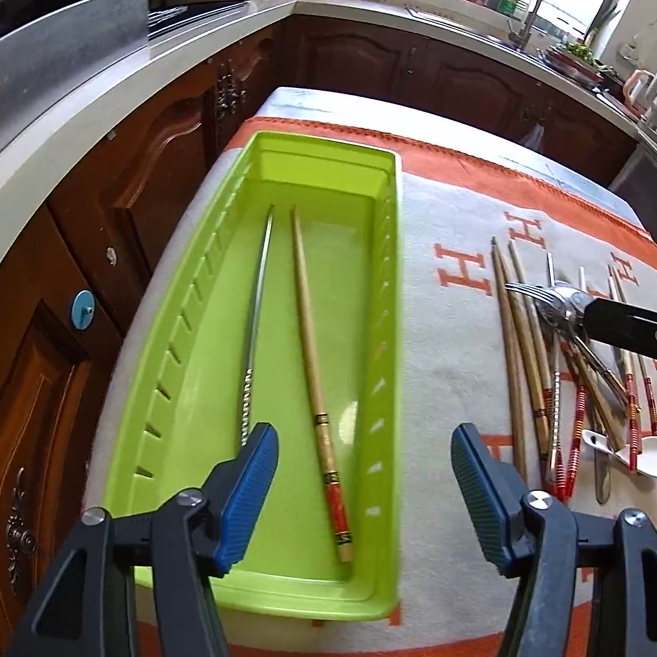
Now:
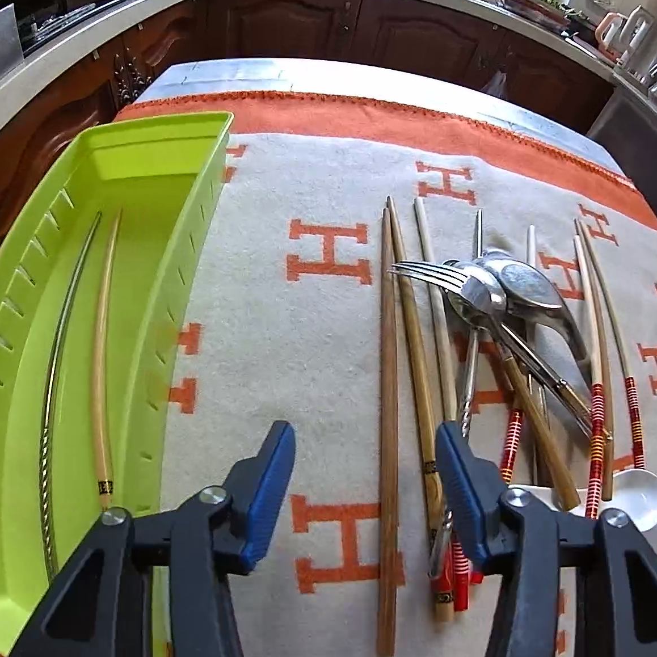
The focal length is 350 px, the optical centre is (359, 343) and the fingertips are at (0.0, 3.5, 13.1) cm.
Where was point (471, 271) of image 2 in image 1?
[553, 293]
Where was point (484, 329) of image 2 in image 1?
[561, 332]
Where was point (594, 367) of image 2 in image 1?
[627, 365]
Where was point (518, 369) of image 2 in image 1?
[582, 359]
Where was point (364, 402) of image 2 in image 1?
[498, 370]
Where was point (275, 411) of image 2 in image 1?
[447, 370]
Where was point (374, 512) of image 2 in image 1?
[509, 441]
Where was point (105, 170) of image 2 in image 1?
[266, 171]
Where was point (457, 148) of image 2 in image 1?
[529, 203]
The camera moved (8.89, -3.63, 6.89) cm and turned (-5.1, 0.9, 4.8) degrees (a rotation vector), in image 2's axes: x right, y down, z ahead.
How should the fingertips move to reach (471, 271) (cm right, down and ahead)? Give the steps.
Same point in image 1: (553, 293)
Lens distortion: too large to triangulate
Depth ≈ 17.7 cm
Right of the camera ≈ 5.9 cm
Down from the camera ≈ -3.8 cm
Offset = (right, down, depth) − fingertips = (5.9, -3.8, 17.7) − (0.0, 3.5, 13.1) = (5.9, -7.3, 4.6) cm
Between the fingers? no
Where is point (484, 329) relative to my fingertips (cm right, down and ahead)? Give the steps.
Same point in image 1: (561, 332)
Lens distortion: too large to triangulate
Depth ≈ 18.2 cm
Right of the camera ≈ 6.8 cm
Down from the camera ≈ -0.7 cm
Offset = (right, down, depth) − fingertips = (6.8, -0.7, 18.2) − (0.0, 3.5, 13.1) = (6.8, -4.2, 5.1) cm
Between the fingers? no
